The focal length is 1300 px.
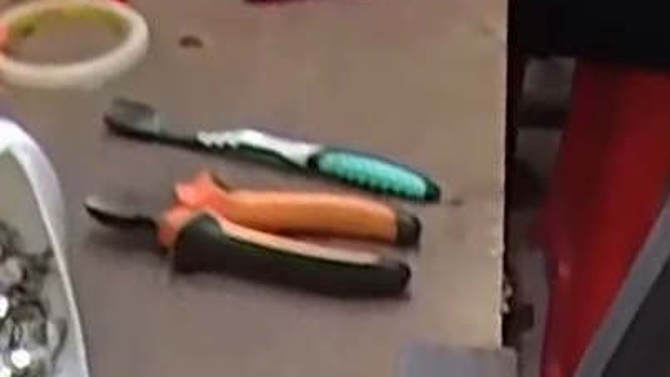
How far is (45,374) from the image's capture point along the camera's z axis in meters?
0.530

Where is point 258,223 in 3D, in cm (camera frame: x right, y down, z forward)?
(-3.6, 1.6, 61.0)

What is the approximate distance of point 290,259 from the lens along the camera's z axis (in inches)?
23.02

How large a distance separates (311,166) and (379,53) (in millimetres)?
159

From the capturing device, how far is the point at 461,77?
77.8cm

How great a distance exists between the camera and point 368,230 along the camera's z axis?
2.020 ft

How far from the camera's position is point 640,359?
92.1 cm

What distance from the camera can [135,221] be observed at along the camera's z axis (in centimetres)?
60.9

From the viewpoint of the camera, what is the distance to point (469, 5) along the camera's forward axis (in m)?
0.799

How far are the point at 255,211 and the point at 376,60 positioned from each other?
0.221 meters

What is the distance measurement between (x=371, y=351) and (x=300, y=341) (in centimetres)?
3.2

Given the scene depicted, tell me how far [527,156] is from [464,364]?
136.1 centimetres

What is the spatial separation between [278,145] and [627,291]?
36.4cm

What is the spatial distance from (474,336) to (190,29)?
31.4 cm

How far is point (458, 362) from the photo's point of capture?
53.7 cm

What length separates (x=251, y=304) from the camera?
579 mm

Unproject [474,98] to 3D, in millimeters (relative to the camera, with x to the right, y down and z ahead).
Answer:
(80, -51, 742)

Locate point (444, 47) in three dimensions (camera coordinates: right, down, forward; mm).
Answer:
(67, -86, 791)
